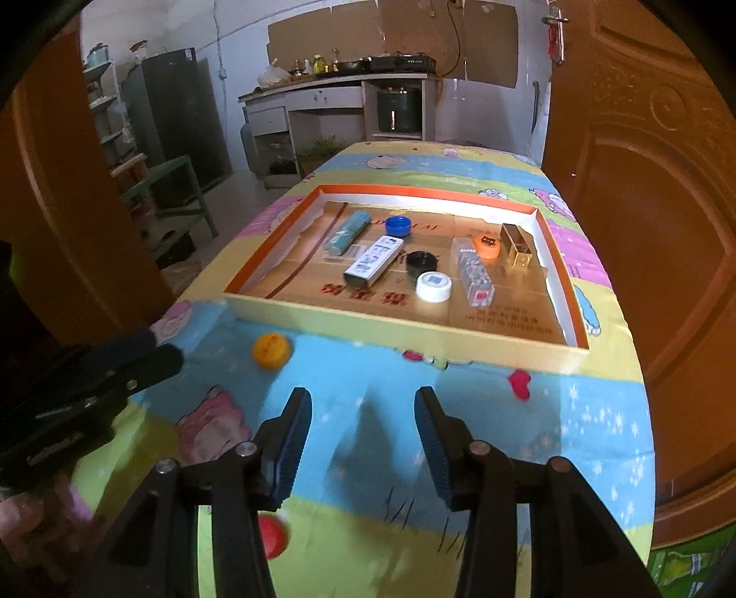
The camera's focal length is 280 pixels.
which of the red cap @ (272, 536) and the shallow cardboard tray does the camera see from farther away the shallow cardboard tray
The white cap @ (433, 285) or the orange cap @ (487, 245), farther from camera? the orange cap
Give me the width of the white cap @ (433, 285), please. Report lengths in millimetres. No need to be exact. 30 millimeters
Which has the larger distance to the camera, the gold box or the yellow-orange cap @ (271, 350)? the gold box
